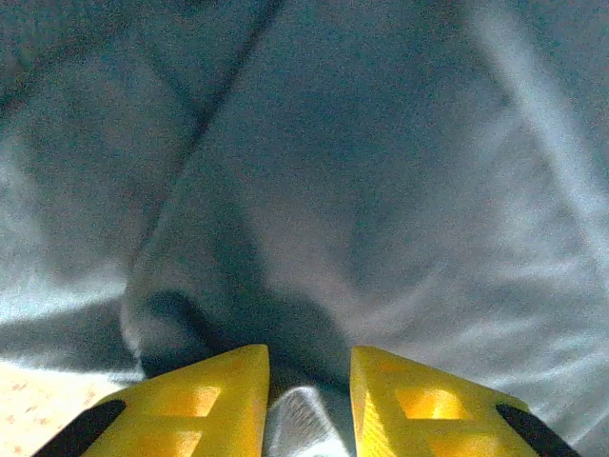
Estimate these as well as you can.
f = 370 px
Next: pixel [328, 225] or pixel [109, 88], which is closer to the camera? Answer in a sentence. It looks like pixel [109, 88] is nearer.
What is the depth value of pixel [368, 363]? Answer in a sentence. I'd estimate 7.8 cm.
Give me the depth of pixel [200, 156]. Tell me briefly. Around 8.9 cm.
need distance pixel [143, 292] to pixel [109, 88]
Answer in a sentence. I'd say 5.1 cm.
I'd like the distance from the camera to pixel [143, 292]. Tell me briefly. Approximately 9.8 cm.
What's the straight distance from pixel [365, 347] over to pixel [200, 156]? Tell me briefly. ~6.0 cm
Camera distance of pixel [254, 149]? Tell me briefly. Roughly 9.2 cm.
